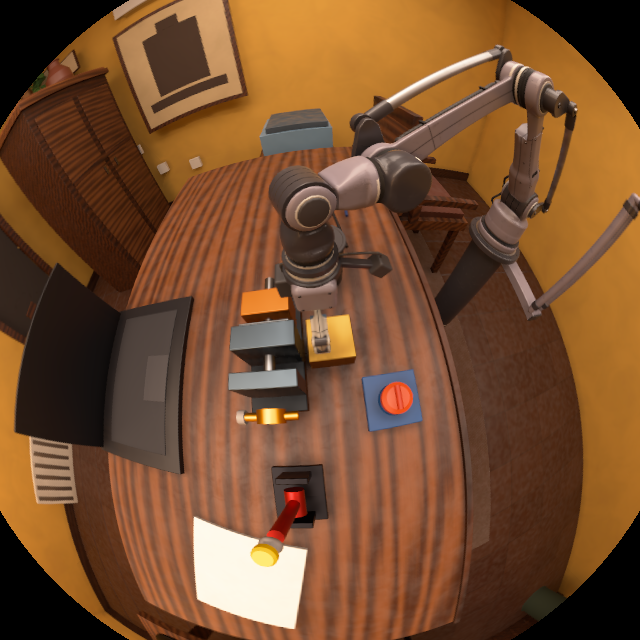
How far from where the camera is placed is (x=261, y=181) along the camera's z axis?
2.668ft

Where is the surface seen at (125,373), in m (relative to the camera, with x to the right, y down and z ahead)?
(-0.547, 0.151, 0.452)

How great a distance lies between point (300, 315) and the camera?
0.479m

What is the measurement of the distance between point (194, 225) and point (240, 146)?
5.727ft

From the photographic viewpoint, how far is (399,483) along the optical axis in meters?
0.342

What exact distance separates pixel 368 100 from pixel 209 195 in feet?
6.138

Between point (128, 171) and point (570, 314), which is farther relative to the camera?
point (128, 171)

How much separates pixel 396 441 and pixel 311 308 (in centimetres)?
32.0

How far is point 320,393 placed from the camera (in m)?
0.438

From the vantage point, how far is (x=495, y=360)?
1.162m

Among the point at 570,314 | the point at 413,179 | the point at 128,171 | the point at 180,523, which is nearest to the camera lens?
the point at 413,179

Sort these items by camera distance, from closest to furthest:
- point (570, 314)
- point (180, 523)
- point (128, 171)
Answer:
point (180, 523) → point (570, 314) → point (128, 171)

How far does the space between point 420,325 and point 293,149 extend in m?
1.308

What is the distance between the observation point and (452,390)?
0.411 meters

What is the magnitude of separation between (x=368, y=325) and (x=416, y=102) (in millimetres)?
2458

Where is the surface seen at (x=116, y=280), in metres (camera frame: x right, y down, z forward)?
(-1.945, -0.378, 1.499)

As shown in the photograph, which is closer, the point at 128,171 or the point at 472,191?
the point at 128,171

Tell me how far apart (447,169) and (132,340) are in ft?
10.675

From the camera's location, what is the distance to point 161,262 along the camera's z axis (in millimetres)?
651

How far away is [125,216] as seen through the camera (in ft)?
4.020

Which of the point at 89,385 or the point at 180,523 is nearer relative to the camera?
the point at 180,523

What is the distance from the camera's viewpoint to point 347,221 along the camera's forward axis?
2.137 ft

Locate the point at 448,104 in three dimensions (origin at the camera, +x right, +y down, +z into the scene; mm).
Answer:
(1320, -2214, 1257)
